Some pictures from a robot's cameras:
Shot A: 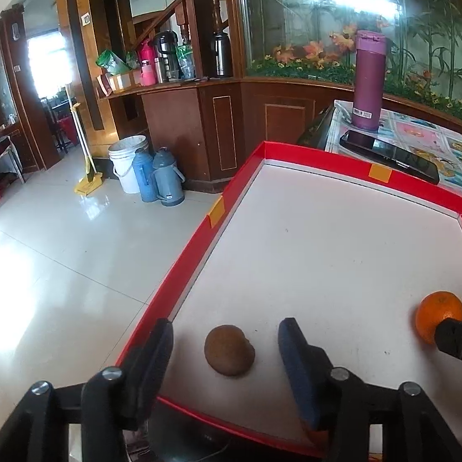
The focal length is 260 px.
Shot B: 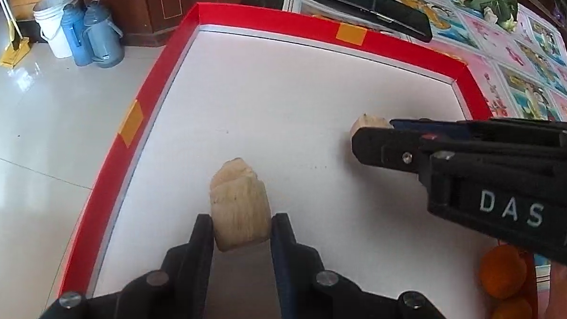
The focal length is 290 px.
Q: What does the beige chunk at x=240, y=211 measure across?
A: Roughly 2.4 cm
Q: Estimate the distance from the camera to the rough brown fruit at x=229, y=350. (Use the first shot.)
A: Roughly 11.7 cm
